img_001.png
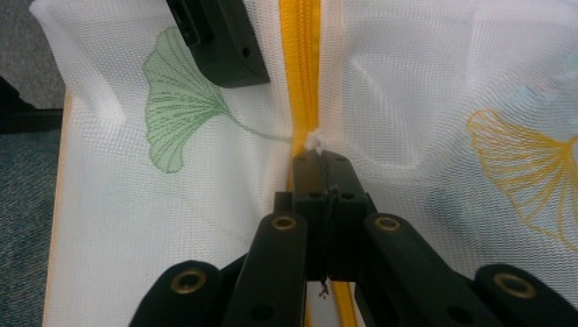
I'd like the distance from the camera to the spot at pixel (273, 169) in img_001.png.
9.4 centimeters
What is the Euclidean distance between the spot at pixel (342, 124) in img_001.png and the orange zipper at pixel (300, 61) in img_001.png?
2.4 centimeters
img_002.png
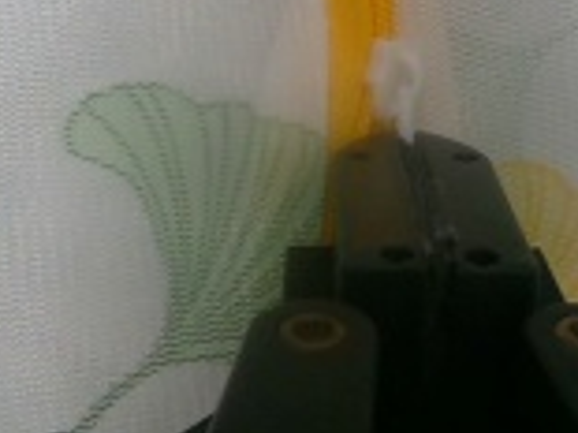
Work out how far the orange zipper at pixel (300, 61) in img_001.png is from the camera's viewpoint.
8.9 centimeters
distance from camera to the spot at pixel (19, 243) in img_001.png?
16.6 centimeters
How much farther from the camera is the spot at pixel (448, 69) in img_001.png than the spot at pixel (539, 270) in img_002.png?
3.4 centimeters
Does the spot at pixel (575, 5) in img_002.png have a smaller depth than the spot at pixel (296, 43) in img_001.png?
no
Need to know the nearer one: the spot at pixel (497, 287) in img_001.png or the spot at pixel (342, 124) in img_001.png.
the spot at pixel (497, 287) in img_001.png
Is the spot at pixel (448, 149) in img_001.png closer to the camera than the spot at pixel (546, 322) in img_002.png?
no
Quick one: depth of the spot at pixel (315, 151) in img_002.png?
10.5 centimeters
